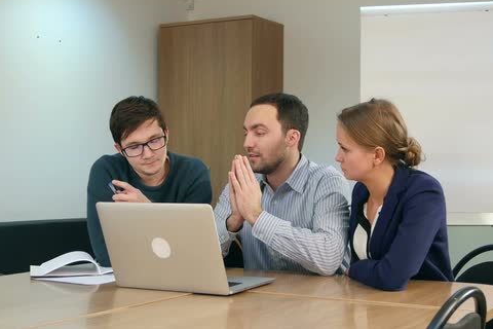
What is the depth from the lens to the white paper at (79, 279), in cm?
234.2
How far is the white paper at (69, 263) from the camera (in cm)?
243.9
